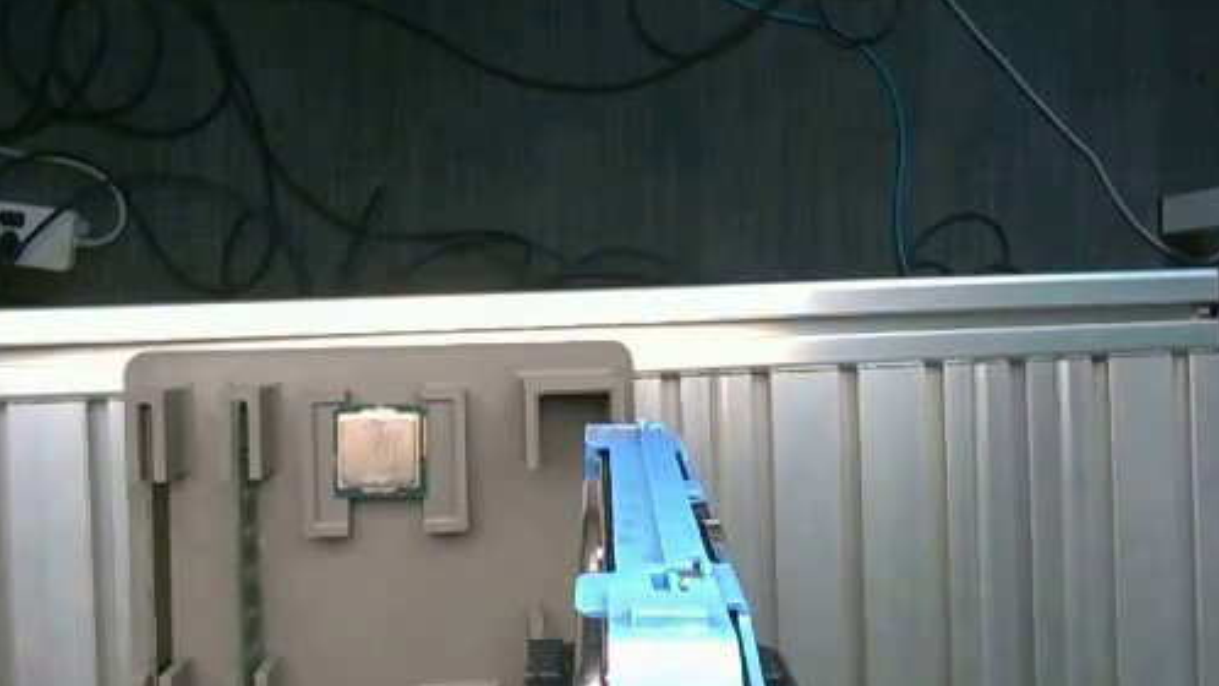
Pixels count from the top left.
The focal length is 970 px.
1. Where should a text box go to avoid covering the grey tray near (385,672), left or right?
Right
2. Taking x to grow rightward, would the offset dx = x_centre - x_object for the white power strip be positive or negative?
Positive
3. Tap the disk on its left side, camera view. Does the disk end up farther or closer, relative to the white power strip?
Farther
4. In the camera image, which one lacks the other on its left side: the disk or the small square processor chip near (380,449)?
The small square processor chip
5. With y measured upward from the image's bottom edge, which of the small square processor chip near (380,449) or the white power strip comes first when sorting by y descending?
The white power strip
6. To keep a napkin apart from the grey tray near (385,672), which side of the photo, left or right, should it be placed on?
Right
